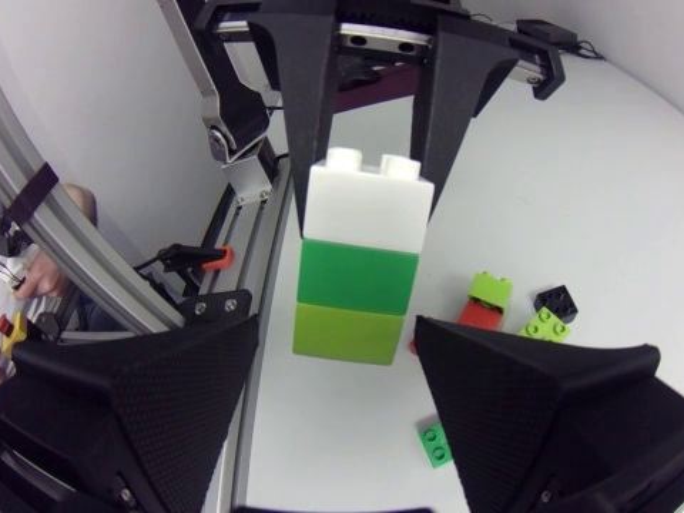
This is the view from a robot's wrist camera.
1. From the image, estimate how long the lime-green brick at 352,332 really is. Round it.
around 3 cm
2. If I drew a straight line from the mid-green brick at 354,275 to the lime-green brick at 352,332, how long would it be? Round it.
around 2 cm
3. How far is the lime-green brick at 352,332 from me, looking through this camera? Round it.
around 9 cm
